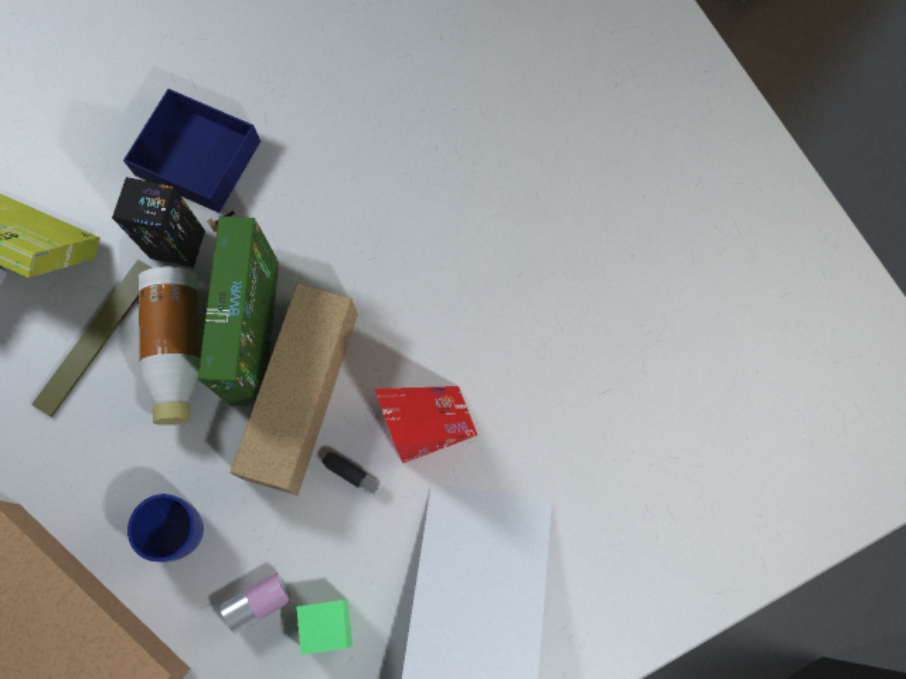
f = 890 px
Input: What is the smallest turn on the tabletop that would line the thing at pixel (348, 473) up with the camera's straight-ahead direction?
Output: approximately 58°
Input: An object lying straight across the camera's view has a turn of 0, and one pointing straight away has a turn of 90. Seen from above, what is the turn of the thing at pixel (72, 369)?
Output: approximately 59°
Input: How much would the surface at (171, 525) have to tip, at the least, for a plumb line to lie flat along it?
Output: approximately 90°
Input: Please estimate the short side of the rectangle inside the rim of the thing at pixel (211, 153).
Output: approximately 7.7 cm
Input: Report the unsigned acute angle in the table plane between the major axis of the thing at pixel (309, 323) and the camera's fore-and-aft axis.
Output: approximately 17°
